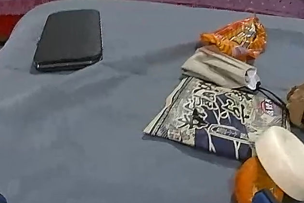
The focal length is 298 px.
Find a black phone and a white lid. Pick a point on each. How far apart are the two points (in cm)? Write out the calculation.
Black phone: pixel (69, 40), depth ≈ 36.2 cm
White lid: pixel (288, 163), depth ≈ 17.7 cm
Offset across the image ≈ 21.9 cm
Depth offset = 36.2 - 17.7 = 18.5 cm
Distance = sqrt(offset across the image^2 + depth offset^2) = sqrt(21.9^2 + 18.5^2) = 28.7 cm
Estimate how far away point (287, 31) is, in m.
0.404
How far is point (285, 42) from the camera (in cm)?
39.6
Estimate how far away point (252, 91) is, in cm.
28.8
